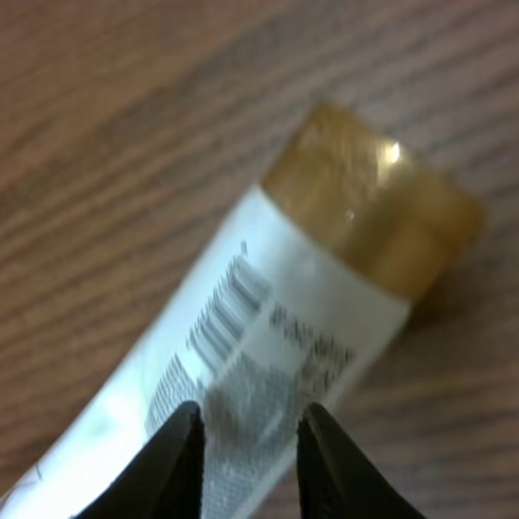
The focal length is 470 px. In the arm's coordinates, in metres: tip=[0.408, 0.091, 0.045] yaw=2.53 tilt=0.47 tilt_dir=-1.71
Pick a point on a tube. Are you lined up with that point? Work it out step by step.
Tube: pixel (340, 237)
Going straight down, the gripper lands at: (256, 414)
Offset right in the image ≈ 0.019 m
Offset up in the image ≈ 0.039 m
Image right, in the arm's axes = (cos(yaw), sin(yaw)) = (cos(2.53), sin(2.53)) = (-0.819, 0.574)
Image up, in the arm's axes = (-sin(yaw), cos(yaw)) = (-0.574, -0.819)
Move = offset right × image right + offset up × image up = 0.019 × (-0.819, 0.574) + 0.039 × (-0.574, -0.819) = (-0.038, -0.021) m
Target = tip + move = (0.408, 0.091) + (-0.038, -0.021) = (0.370, 0.070) m
Distance to move = √((-0.038)² + (-0.021)²) = 0.043 m
Lined up (within 0.02 m)? 0.043 ≥ 0.02, so no
